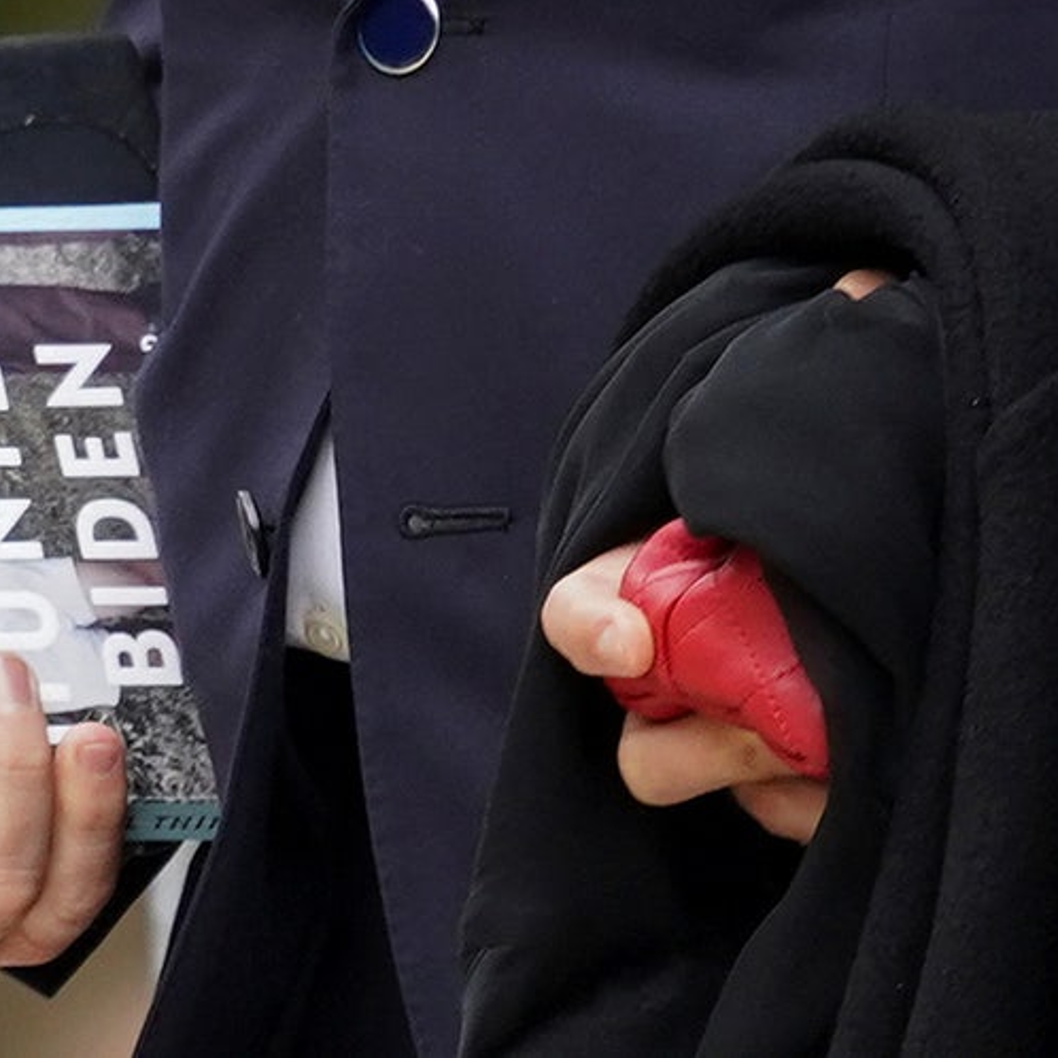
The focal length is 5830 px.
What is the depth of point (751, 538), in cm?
137.7
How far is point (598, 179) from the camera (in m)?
1.651
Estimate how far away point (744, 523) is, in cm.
137.8
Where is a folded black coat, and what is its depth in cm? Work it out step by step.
Position in the image: (869, 627)
Edge pixels: (725, 1048), (1016, 122)
Size in the image = √((1016 - 725)² + (1048 - 122)²) = 971 px
Physical size ≈ 23.0 cm
Depth = focal length · physical size / size in the image = 5830 · 23.0 / 971 = 138.1 cm
